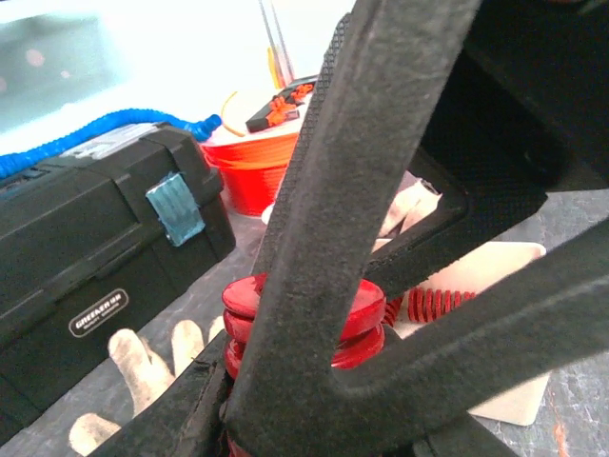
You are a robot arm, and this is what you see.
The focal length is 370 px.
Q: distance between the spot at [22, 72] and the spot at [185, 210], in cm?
29.3 centimetres

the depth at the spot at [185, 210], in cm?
44.3 centimetres

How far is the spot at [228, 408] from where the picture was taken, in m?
0.063 metres

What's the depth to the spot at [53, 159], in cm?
44.1 centimetres

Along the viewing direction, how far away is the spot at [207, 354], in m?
0.079 metres

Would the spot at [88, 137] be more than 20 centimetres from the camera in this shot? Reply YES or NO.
YES

